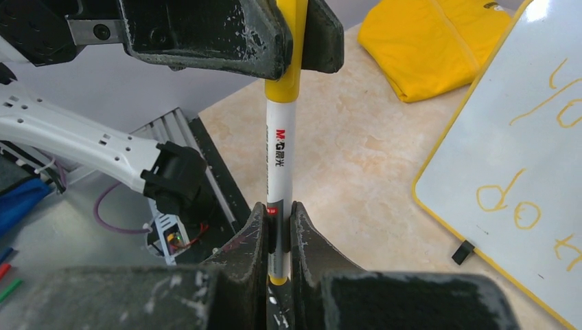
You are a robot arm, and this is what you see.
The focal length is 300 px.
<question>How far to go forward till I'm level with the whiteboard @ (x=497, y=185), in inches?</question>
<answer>4.8 in ahead.</answer>
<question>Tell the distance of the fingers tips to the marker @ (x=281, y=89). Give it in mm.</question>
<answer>Approximately 71 mm.</answer>
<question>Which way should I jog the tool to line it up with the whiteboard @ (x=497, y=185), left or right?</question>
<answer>The whiteboard @ (x=497, y=185)? right.</answer>
